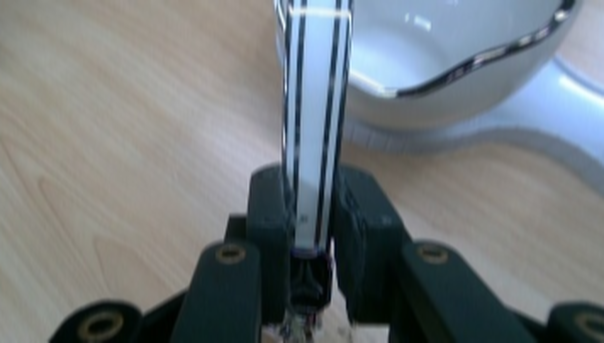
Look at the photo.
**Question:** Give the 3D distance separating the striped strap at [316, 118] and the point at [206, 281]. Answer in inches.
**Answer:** 1.8 inches

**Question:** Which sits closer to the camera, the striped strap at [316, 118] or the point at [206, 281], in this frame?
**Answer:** The point at [206, 281]

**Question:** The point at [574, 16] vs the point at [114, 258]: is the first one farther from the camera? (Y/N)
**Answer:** N

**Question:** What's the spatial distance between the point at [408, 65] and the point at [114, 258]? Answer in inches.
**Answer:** 8.0 inches

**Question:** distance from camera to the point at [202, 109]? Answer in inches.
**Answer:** 9.4 inches

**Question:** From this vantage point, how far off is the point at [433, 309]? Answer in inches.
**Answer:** 2.3 inches

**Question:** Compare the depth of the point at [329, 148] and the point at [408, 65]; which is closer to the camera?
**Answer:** The point at [329, 148]

